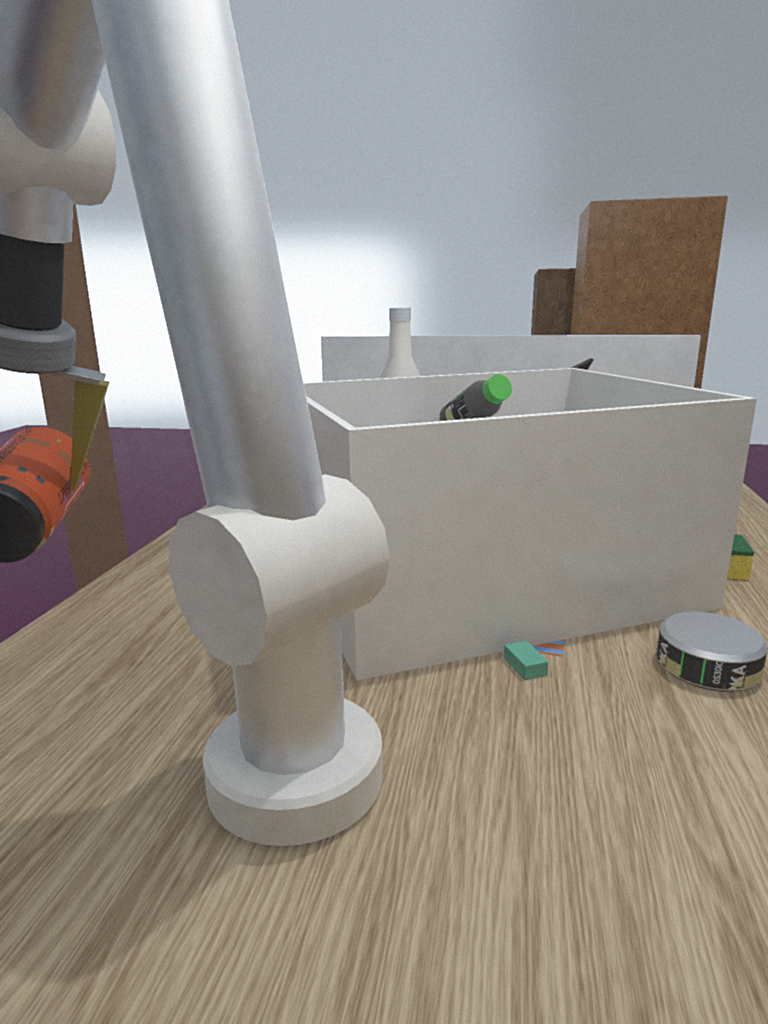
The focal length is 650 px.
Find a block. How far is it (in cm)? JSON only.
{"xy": [526, 660], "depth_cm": 56.6}
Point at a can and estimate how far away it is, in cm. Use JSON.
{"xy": [711, 651], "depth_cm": 53.7}
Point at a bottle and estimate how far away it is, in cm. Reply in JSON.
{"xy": [478, 399], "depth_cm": 73.3}
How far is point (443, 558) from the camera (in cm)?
55.7
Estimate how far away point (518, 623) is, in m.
0.604
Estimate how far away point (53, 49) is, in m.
0.413
